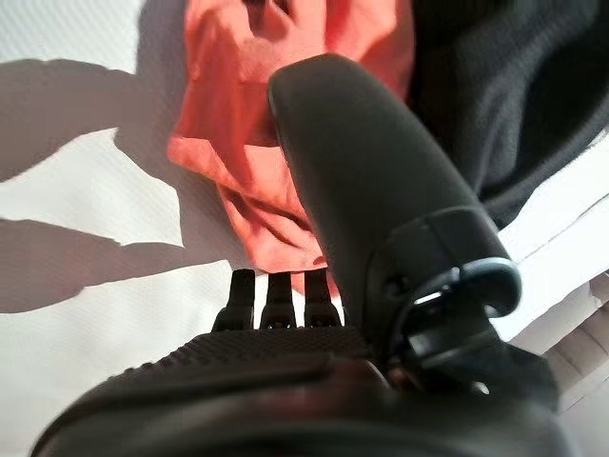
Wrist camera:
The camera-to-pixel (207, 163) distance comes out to 13.0 centimetres.
